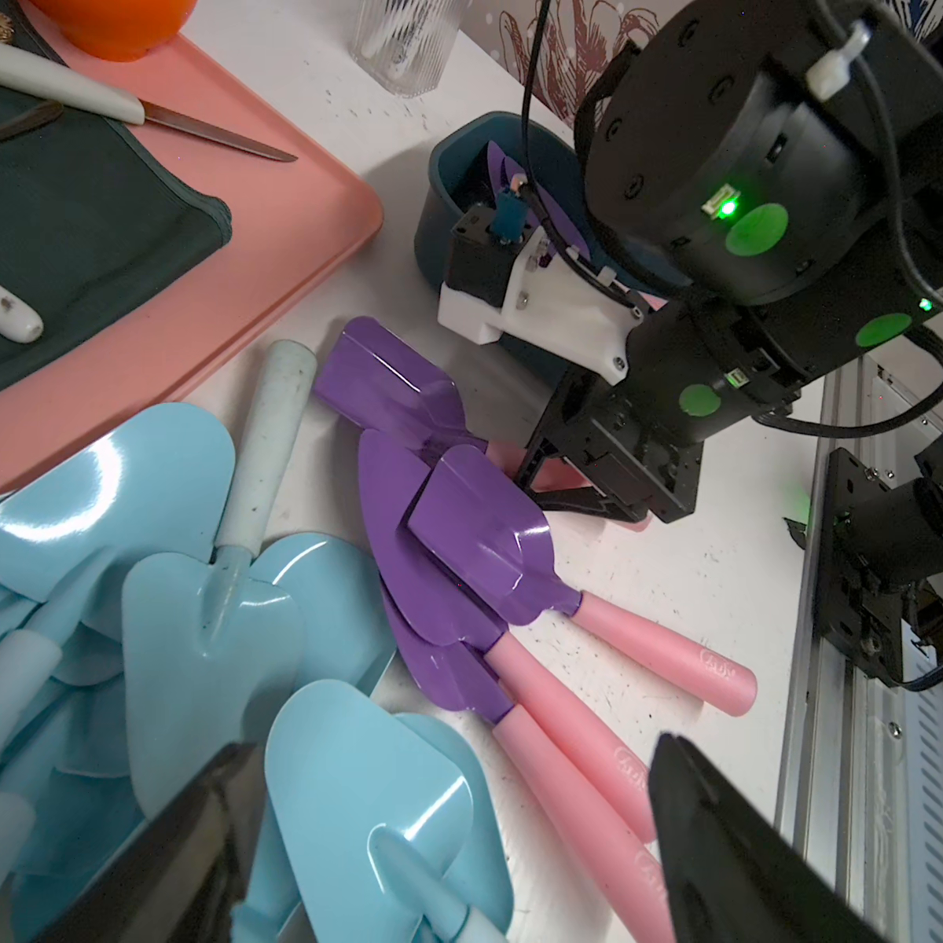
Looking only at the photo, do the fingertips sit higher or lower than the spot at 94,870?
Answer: higher
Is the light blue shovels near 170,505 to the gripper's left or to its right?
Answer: left
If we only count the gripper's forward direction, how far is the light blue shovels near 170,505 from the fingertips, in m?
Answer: 0.123
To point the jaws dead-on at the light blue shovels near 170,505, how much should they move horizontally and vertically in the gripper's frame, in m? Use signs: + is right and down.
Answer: (-0.117, 0.025)
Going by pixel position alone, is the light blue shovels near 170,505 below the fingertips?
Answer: no
